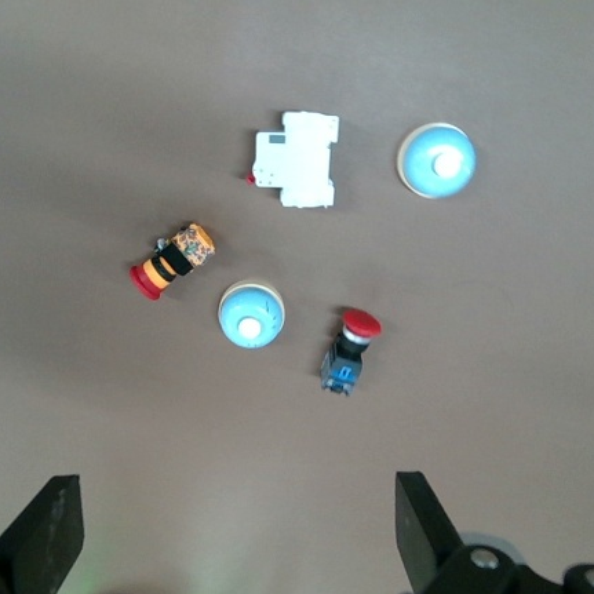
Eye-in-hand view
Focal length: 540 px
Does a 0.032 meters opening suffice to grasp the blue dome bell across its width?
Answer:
No.
